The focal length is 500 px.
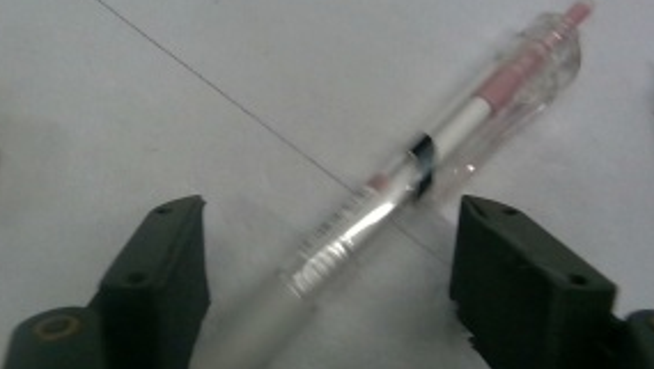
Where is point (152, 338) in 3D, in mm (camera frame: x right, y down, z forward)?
(-23, 20, 63)

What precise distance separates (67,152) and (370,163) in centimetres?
6.9

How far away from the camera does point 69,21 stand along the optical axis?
11.9 centimetres

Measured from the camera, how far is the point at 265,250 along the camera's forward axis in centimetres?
10.8

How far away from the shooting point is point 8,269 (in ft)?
0.335

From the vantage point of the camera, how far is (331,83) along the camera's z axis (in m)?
0.120

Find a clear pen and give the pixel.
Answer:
(441,138)

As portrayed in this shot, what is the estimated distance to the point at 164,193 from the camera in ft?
0.359

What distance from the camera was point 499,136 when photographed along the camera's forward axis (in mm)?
119

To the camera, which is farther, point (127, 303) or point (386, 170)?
point (386, 170)

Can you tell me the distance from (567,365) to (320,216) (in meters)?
0.057

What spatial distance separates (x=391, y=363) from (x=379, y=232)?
28 mm

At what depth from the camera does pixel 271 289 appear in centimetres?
10.5

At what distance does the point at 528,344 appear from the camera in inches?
2.83

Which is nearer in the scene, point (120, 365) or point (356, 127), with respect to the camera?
point (120, 365)

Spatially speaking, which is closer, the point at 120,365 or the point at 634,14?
the point at 120,365

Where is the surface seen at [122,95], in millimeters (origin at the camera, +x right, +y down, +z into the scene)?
(-48, -21, 115)

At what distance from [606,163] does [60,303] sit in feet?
0.413
